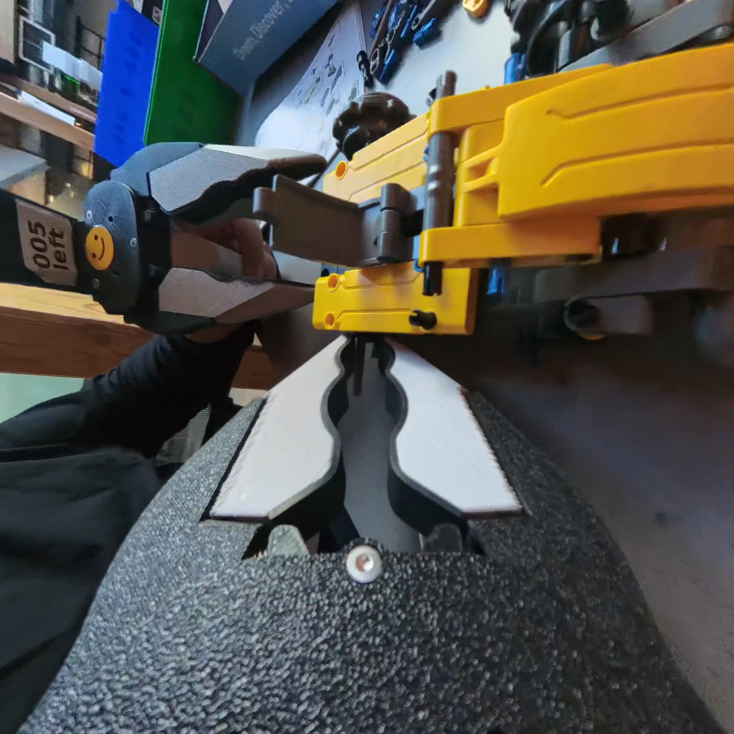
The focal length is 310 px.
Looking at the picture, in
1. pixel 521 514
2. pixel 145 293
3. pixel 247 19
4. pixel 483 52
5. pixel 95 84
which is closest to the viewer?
pixel 521 514

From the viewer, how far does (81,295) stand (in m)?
0.858

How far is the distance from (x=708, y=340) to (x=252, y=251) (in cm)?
23.7

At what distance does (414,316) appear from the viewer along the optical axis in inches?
3.79

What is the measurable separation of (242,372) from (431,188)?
109.4 centimetres

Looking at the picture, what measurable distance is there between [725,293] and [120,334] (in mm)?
1070

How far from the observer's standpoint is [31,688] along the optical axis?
0.566ft

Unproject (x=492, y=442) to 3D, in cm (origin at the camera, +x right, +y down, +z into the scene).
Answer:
(3.3, 2.0, 8.0)

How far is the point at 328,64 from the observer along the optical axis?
25.4cm

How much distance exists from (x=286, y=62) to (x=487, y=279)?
404 millimetres

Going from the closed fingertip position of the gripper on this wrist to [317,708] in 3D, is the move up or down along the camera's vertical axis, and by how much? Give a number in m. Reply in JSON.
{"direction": "down", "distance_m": 0.056}

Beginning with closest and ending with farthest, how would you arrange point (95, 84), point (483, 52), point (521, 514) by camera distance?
point (521, 514), point (483, 52), point (95, 84)

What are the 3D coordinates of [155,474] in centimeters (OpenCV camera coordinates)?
(-22.3, 11.3, 32.5)

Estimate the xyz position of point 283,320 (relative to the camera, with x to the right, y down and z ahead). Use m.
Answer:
(-0.073, -0.040, 0.268)

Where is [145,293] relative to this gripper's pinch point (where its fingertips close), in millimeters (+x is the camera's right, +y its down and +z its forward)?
(-128, -28, 26)

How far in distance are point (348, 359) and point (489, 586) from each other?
3.52 inches

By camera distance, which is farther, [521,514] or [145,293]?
[145,293]

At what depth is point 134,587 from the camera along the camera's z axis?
0.170 ft

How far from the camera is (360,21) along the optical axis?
0.734ft

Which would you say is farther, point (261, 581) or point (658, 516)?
point (658, 516)

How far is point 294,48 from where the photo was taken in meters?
0.316

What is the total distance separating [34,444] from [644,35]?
19.38 inches

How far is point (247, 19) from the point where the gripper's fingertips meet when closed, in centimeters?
35.1

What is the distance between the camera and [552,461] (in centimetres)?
10.0

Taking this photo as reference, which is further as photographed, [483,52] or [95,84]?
[95,84]

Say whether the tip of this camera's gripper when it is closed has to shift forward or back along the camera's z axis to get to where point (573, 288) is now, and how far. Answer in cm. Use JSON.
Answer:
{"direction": "back", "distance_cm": 7.9}

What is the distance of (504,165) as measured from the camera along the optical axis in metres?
0.067
